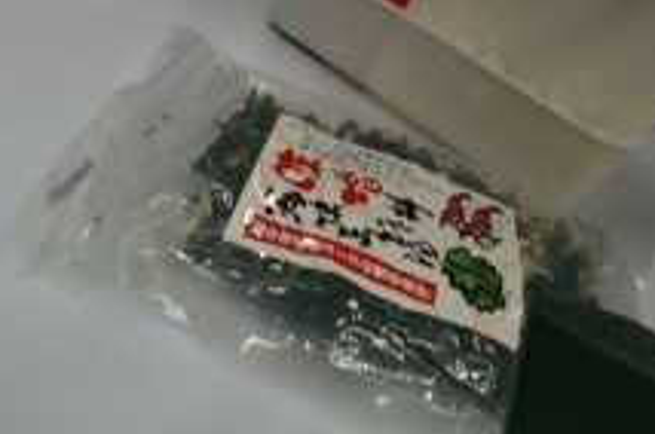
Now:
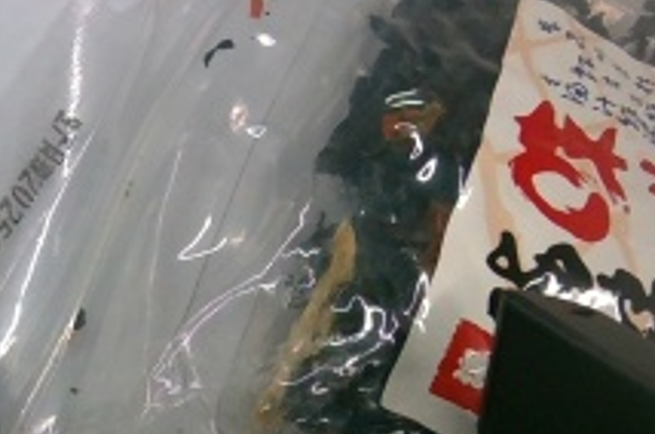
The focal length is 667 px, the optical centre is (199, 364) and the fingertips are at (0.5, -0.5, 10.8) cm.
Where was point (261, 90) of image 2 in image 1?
[169, 145]
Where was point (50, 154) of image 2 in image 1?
[82, 172]
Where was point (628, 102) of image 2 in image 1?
[328, 151]
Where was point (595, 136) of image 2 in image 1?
[311, 160]
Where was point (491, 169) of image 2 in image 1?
[264, 167]
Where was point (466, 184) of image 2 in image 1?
[253, 171]
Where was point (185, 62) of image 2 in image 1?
[135, 136]
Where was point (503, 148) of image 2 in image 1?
[269, 161]
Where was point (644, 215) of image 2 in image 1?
[330, 185]
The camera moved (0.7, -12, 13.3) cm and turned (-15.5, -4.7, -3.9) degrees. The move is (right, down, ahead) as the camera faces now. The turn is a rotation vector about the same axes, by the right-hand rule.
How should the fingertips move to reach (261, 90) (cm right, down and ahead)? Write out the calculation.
Same point in image 1: (169, 145)
Lens distortion: small
Without the rotation = (169, 145) rotated by (15.5, 4.7, 3.9) degrees = (248, -80)
Parallax in y = -80 - 90 = -170 px
Pixels from centre = -80 - 364 = -444 px
Depth = (focal length * move down - pixels from centre * move ahead) / parallax = (667 * (-12) - (-444) * 13.3) / (-170) = (-8004 - (-5905.2)) / (-170) = -2098.8 / (-170) = 12.3 cm
Right of the camera = (x - centre x) * depth / focal length = (261 - 199) * 12.3 / 667 = 1.1 cm
Down from the camera = (y - centre y) * depth / focal length = (90 - 364) * 12.3 / 667 = -5.1 cm
Offset = (right, down, depth) - fingertips = (1.1, -5.1, 12.3) - (0.5, -0.5, 10.8) = (0.6, -4.6, 1.5) cm
Between the fingers? no
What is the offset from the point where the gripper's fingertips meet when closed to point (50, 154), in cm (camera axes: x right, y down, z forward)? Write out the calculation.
Same point in image 1: (82, 172)
Lens distortion: small
Without the rotation = (82, 172) rotated by (15.5, 4.7, 3.9) degrees = (148, -49)
Parallax in y = -49 - 154 = -203 px
Pixels from centre = -49 - 364 = -413 px
Depth = (focal length * move down - pixels from centre * move ahead) / parallax = (667 * (-12) - (-413) * 13.3) / (-203) = (-8004 - (-5492.9)) / (-203) = -2511.1 / (-203) = 12.4 cm
Right of the camera = (x - centre x) * depth / focal length = (50 - 199) * 12.4 / 667 = -2.8 cm
Down from the camera = (y - centre y) * depth / focal length = (154 - 364) * 12.4 / 667 = -3.9 cm
Offset = (right, down, depth) - fingertips = (-2.8, -3.9, 12.4) - (0.5, -0.5, 10.8) = (-3.3, -3.4, 1.6) cm
Between the fingers? no
